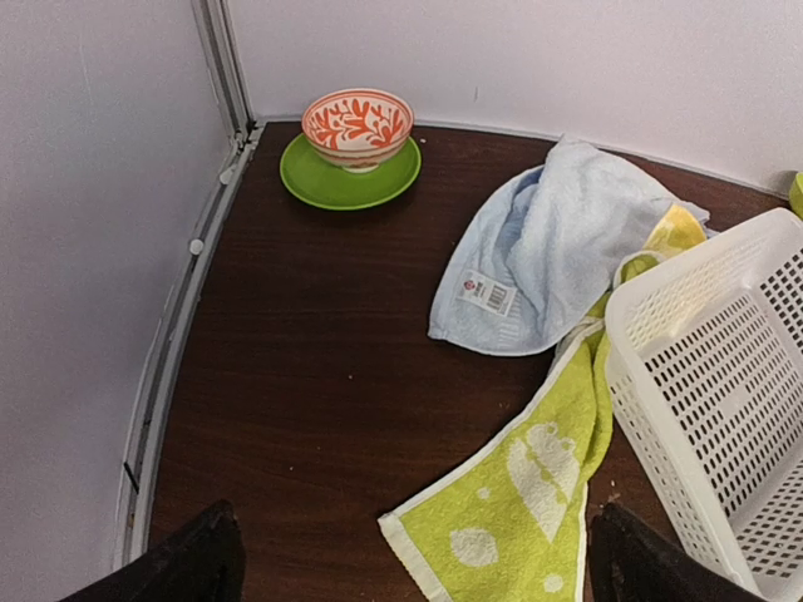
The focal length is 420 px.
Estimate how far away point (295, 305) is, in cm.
36.2
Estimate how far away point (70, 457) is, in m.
0.230
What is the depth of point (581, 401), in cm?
29.3
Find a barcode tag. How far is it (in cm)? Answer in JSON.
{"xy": [481, 289], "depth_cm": 36.3}
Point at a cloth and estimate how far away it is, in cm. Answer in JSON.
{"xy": [536, 257], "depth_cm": 37.0}
